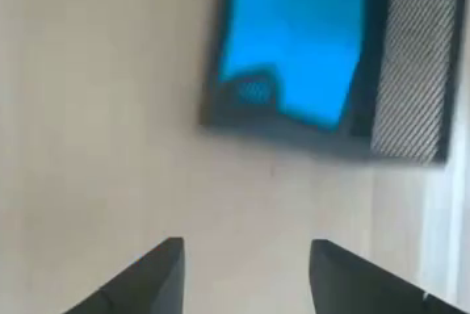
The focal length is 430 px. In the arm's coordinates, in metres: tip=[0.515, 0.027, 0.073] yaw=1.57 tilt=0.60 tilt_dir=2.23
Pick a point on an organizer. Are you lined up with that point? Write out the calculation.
Organizer: at (410, 82)
Spot straight below the gripper: (147, 234)
Offset right in the image ≈ 0.125 m
Offset up in the image ≈ 0.072 m
Image right, in the arm's axes = (cos(yaw), sin(yaw)) = (cos(1.57), sin(1.57)) = (0.001, 1.000)
Image up, in the arm's axes = (-sin(yaw), cos(yaw)) = (-1.000, 0.001)
Move = offset right * image right + offset up * image up = 0.125 * (0.001, 1.000) + 0.072 * (-1.000, 0.001) = (-0.072, 0.125) m
New position = tip + move = (0.515, 0.027) + (-0.072, 0.125) = (0.443, 0.152) m
Length of the move = sqrt((-0.072)^2 + 0.125^2) = 0.144 m
Lined up (within 0.02 m)? 0.144 >= 0.02, so no
